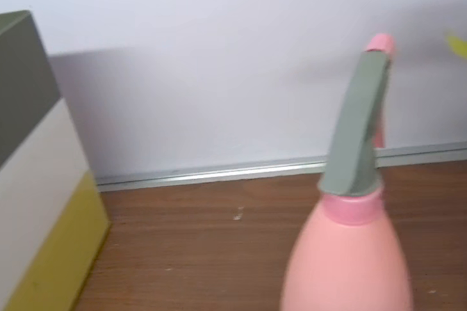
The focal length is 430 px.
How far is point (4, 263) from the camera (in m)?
0.304
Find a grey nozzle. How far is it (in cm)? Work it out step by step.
Location: (351, 130)
Edge pixels: (349, 196), (359, 58)
Size in the image = √((359 − 349)² + (196 − 58)²) = 138 px
Real size ≈ 6.4 cm
Depth = focal length × real size / size in the image = 430 × 6.4 / 138 = 19.9 cm
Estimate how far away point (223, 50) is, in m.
0.437
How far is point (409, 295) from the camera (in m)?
0.251
